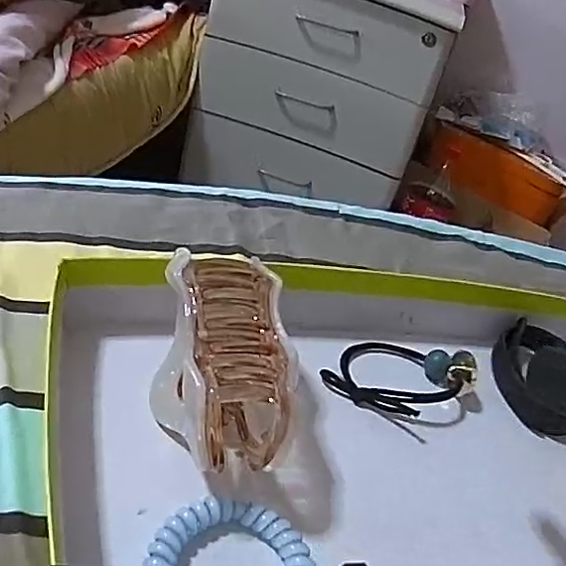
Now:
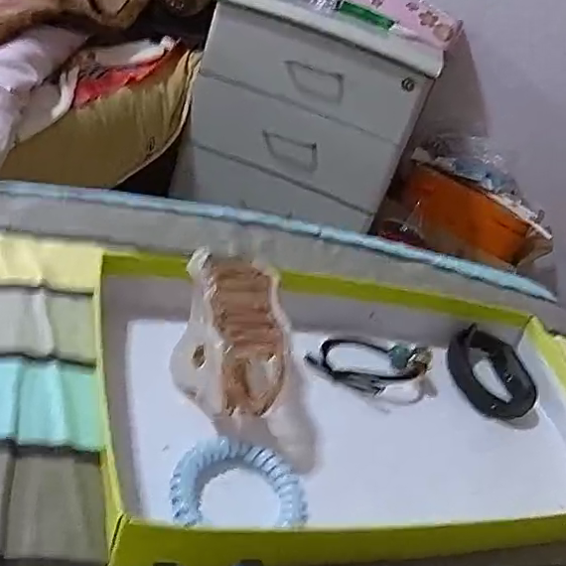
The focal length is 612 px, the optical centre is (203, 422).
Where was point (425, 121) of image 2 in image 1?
[448, 78]
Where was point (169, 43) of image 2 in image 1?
[171, 7]
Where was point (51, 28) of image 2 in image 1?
out of view
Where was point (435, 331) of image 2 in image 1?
[478, 328]
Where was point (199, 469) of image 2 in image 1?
[182, 541]
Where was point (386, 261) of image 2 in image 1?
[417, 241]
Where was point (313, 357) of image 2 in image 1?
[331, 373]
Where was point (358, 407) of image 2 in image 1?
[387, 435]
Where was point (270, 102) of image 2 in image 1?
[282, 64]
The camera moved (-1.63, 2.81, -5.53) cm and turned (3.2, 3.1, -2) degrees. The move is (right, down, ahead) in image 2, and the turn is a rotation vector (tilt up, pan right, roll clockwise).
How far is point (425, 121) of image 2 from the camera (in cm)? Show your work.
Match in image 1: (448, 78)
Lens distortion: too large to triangulate
Estimated depth ~ 123.5 cm
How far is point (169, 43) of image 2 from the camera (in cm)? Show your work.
Match in image 1: (171, 7)
Lens distortion: too large to triangulate
Estimated depth ~ 96.4 cm
